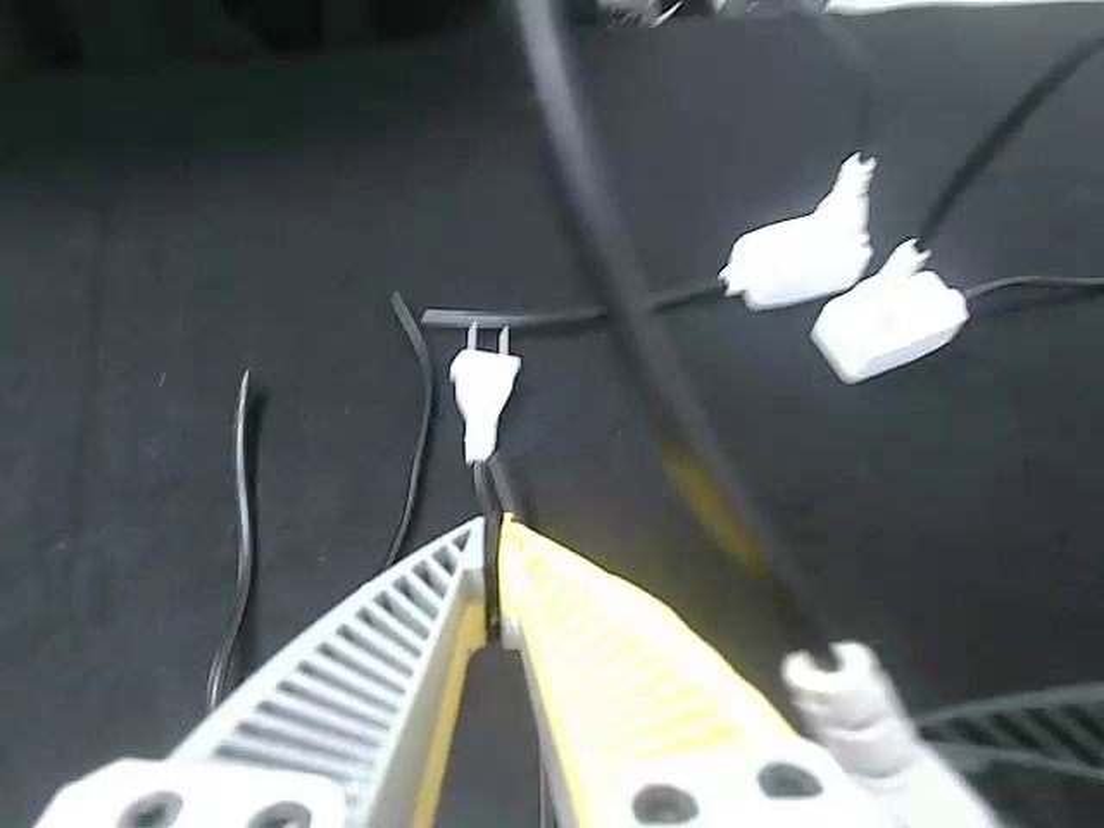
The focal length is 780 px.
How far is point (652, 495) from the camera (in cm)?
27.9
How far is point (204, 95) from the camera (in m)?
0.37
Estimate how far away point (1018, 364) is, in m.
0.32
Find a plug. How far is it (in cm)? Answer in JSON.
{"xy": [485, 375], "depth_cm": 28.7}
